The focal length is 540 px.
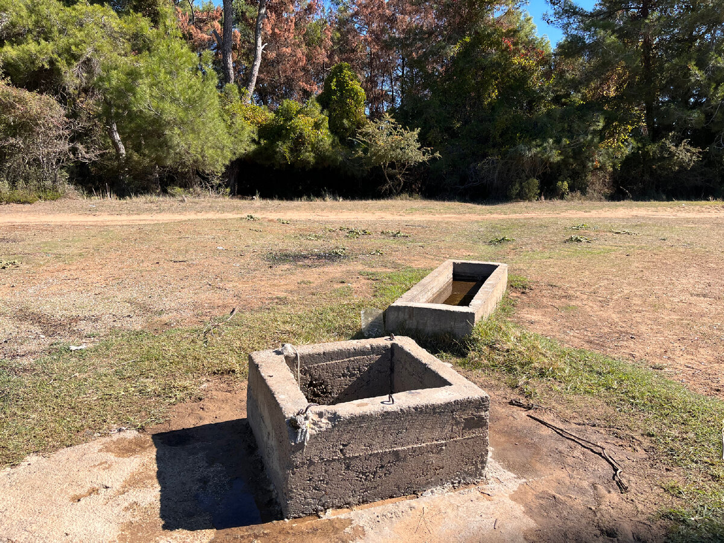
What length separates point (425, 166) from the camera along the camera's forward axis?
67.2ft

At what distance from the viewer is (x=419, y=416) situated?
2.77 m

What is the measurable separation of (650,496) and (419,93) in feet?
67.6

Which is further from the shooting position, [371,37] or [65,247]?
[371,37]

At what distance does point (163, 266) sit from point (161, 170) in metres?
11.5

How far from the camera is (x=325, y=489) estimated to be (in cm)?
270

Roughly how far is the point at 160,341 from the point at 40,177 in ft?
44.7

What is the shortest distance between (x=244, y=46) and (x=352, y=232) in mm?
18858

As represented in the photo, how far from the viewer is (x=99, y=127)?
17109 millimetres

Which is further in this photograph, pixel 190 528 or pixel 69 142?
pixel 69 142

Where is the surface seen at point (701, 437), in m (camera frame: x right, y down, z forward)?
(2.08, 1.02, 3.31)

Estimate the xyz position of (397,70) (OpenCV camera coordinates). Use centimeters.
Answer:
(170, -969, 2594)

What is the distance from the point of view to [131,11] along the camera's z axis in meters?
19.3

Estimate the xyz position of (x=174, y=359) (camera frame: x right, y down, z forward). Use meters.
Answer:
(-1.52, 0.71, 4.36)

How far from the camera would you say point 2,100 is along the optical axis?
46.8 ft

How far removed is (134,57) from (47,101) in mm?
3265

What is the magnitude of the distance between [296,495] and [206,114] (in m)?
15.3

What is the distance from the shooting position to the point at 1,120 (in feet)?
48.3

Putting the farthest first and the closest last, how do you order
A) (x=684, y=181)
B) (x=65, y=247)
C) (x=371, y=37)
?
(x=371, y=37)
(x=684, y=181)
(x=65, y=247)

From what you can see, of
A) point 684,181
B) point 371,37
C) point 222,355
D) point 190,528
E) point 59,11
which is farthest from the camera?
point 371,37

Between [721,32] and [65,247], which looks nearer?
[65,247]

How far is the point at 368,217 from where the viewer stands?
1409 cm

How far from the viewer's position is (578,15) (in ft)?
63.9
